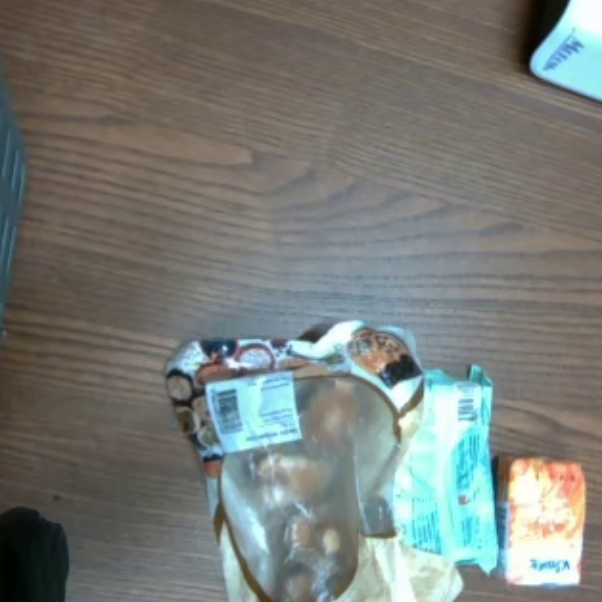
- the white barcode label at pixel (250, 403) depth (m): 0.338
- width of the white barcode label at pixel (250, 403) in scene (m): 0.047
